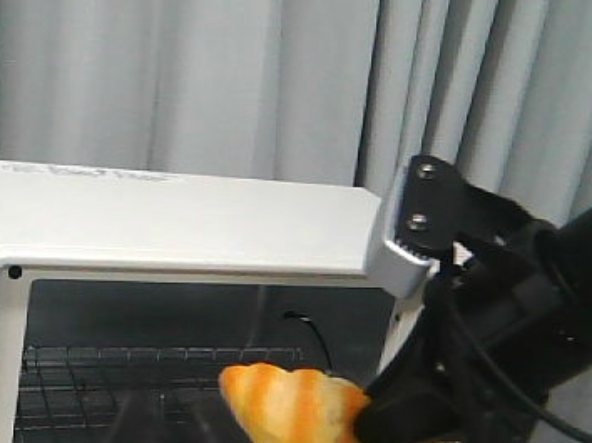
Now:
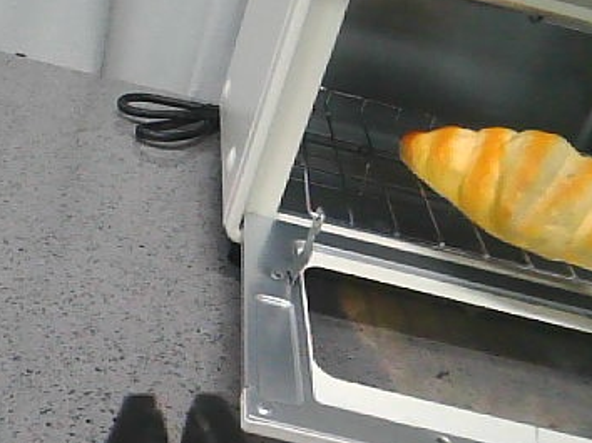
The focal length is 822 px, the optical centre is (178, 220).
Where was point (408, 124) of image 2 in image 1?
[111, 357]
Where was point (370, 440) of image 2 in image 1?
out of view
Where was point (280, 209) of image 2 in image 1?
out of view
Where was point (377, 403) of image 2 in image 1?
out of view
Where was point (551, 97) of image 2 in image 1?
[222, 297]
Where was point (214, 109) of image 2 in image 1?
out of view
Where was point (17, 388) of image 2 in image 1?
out of view
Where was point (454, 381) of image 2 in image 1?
out of view
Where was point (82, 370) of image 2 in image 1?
out of view
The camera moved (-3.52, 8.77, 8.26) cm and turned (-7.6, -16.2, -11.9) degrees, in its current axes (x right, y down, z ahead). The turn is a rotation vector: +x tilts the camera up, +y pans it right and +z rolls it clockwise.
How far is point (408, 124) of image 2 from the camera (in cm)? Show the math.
In image 1: (111, 357)
Lens distortion: small
Corrected for the turn = (111, 357) rotated by (7.6, 16.2, 11.9) degrees = (328, 255)
Parallax in y = 255 - 124 = 131 px
Pixels from centre = 255 - 220 = 35 px
Depth = (focal length * move down - pixels from centre * move ahead) / parallax = (822 * 8.77 - 35 * 8.26) / 131 = (7208.94 - 289.1) / 131 = 6919.84 / 131 = 52.8 cm
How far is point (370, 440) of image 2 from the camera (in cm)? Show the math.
In image 1: out of view, so can't triangulate
Depth by eye ≈ 32.6 cm
